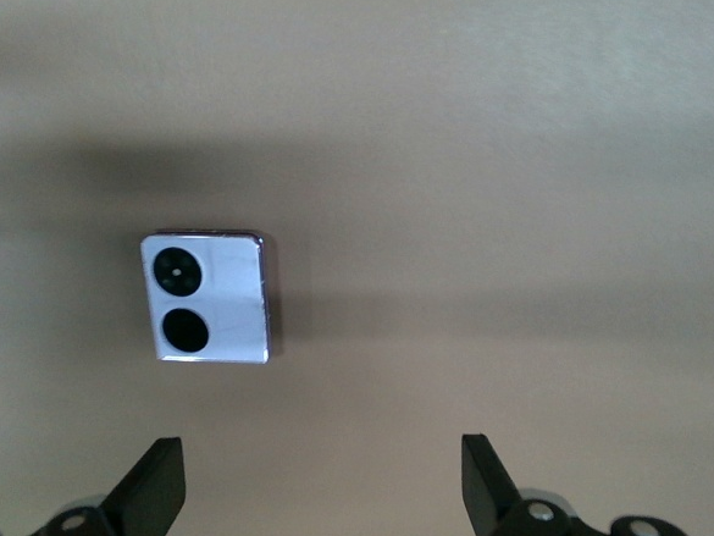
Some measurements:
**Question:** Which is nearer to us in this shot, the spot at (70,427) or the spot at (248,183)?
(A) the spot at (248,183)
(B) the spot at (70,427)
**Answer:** A

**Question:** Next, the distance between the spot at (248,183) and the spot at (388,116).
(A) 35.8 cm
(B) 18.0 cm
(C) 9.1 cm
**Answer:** C

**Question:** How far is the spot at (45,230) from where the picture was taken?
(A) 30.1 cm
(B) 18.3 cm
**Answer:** A

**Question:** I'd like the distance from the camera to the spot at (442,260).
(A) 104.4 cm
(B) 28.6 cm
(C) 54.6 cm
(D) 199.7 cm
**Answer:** B

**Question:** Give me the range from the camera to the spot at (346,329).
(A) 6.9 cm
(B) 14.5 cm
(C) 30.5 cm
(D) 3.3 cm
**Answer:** C

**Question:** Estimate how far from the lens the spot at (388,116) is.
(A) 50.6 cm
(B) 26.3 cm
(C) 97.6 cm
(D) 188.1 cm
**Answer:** B

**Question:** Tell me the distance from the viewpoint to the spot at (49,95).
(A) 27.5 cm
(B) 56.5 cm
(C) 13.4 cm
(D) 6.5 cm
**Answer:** A

